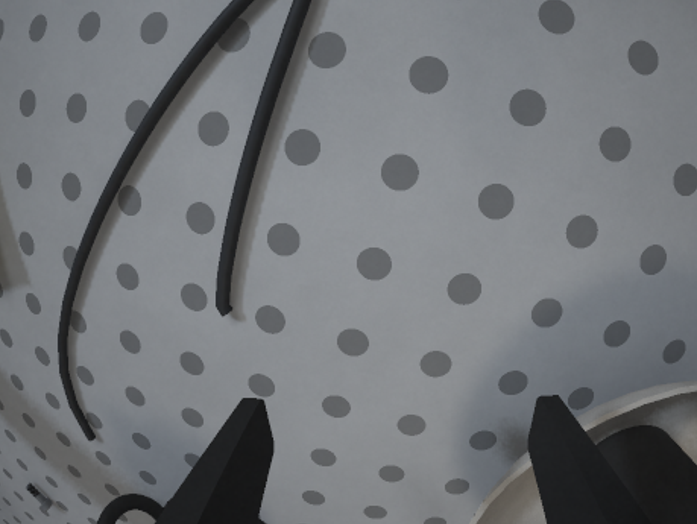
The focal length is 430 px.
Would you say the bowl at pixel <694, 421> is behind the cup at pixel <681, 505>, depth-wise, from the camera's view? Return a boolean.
True

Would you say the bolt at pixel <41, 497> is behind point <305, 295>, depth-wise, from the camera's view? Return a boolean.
True

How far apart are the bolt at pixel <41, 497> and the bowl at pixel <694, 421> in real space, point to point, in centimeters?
I'd say 48.1 cm.

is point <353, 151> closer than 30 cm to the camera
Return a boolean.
True

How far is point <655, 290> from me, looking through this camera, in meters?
It's roughly 0.147 m from the lens.

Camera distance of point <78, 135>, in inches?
It's roughly 6.4 in from the lens.

